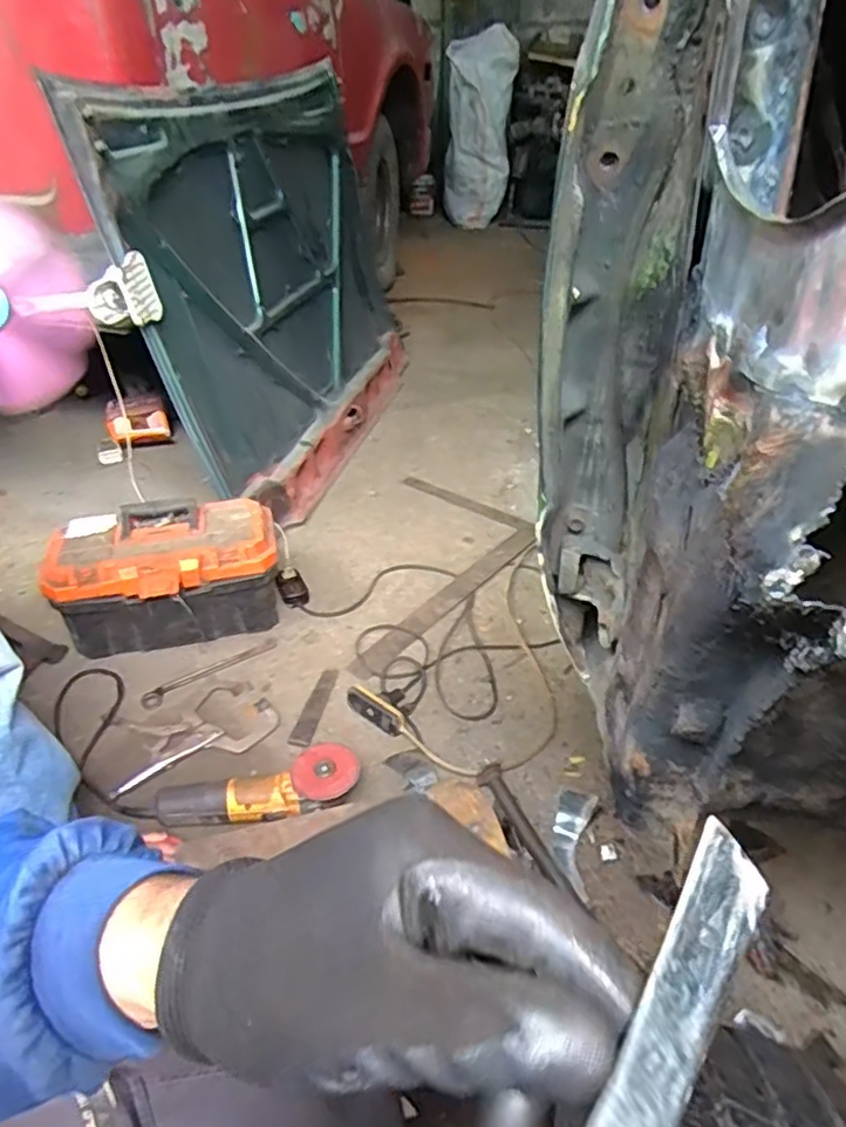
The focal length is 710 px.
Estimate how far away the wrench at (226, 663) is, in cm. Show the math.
Edge pixels: (141, 706), (275, 639)
Physical size parallel to the image plane ≈ 26.4 cm
Apparent size = √((275 − 141)² + (706 − 639)²) = 150 px
Depth = focal length × physical size ÷ apparent size = 710 × 26.4 ÷ 150 = 125.0 cm
